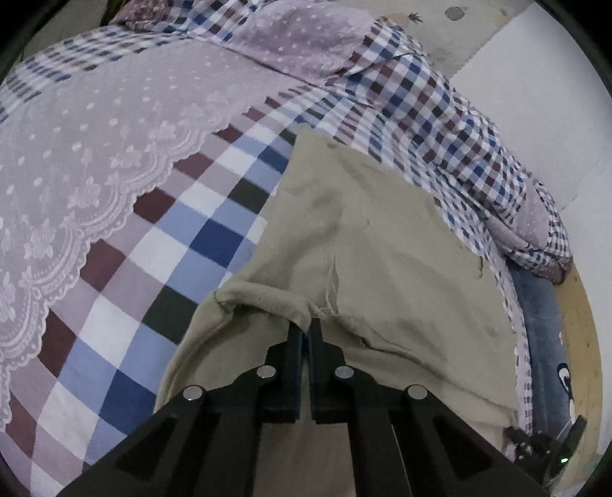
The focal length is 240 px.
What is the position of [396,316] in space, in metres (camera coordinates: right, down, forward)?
(0.068, 0.037, 0.156)

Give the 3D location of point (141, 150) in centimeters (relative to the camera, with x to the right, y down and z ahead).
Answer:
(-11.3, -8.1, 12.3)

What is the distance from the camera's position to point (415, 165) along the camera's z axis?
390 mm

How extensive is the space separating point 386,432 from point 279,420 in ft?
0.108

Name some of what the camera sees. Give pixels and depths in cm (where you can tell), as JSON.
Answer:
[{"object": "checked bedspread", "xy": [214, 237], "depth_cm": 12.5}, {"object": "garment", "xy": [382, 245], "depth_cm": 18.6}, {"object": "crumpled quilt", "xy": [439, 115], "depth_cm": 37.6}, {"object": "lace cover", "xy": [96, 153]}, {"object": "bed", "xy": [126, 268], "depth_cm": 9.2}]

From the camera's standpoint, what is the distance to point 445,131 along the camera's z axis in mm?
403

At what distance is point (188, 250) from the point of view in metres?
0.114

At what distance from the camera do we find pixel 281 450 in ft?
0.270

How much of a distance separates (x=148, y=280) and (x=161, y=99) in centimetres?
18.4

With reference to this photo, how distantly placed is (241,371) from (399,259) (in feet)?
0.506

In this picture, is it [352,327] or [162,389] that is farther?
[352,327]

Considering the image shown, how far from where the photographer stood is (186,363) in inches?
3.32

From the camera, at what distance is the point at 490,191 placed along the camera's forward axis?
447mm

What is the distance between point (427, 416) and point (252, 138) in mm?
217

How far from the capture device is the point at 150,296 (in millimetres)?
92

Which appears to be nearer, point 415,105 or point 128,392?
point 128,392

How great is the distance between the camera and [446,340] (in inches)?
6.84

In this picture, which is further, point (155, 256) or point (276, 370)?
point (155, 256)
